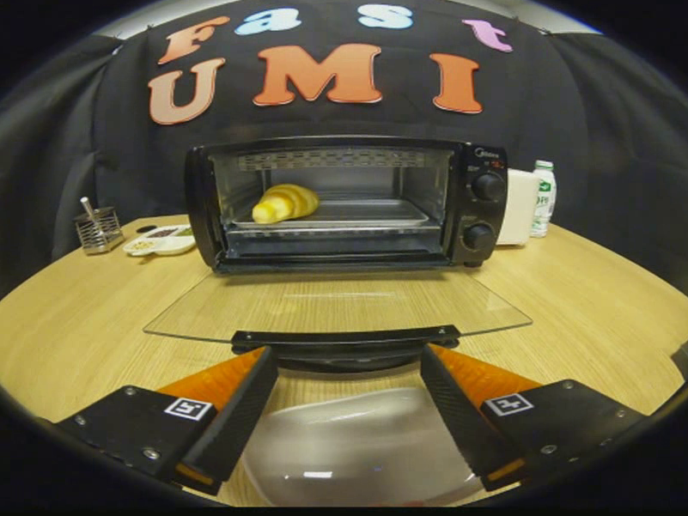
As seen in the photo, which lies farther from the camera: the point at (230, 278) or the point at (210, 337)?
The point at (230, 278).

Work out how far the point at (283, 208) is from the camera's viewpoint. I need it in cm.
32.7 centimeters.

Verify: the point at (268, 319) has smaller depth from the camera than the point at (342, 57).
Yep.

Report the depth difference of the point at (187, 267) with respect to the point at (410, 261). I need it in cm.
5.0 centimeters.

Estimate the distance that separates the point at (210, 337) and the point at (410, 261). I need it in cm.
23.4 centimeters.

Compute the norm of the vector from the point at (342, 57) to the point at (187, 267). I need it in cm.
75.3 centimeters.

